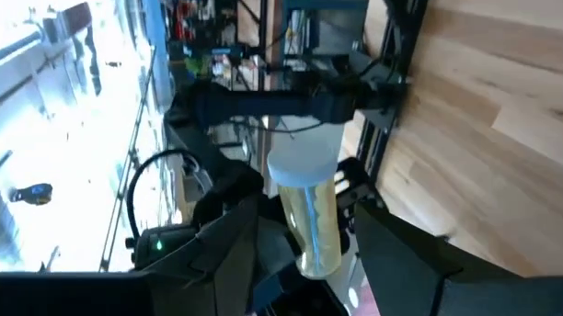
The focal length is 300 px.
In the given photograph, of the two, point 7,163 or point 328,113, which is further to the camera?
point 7,163

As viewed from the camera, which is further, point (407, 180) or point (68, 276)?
point (407, 180)

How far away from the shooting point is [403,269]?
0.072m

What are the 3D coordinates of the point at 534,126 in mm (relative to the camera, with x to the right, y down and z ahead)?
(311, -39, 360)

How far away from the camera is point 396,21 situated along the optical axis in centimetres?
51.9

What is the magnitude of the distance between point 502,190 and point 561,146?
0.094m

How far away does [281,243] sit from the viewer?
18.1 cm

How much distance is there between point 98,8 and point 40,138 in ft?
8.031

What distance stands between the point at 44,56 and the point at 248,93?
17.042 ft

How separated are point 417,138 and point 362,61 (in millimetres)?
212

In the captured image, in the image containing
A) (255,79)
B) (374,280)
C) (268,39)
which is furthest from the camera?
(255,79)

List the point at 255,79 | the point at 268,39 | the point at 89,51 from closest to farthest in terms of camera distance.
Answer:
the point at 268,39, the point at 255,79, the point at 89,51

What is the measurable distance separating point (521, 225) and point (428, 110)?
0.752 ft

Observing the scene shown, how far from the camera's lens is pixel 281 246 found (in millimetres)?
181

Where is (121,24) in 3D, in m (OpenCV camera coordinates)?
(-2.757, -2.312, 5.169)

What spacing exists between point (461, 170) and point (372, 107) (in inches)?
8.13

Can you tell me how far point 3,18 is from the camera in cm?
358.5

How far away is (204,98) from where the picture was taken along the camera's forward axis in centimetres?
50.9

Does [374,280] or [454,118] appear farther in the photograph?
[454,118]

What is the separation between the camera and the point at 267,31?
1.552 meters

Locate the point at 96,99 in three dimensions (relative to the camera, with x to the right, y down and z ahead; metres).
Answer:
(-3.054, -0.962, 4.917)

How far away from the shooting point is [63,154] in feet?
14.156

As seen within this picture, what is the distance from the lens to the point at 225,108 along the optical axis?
0.525m
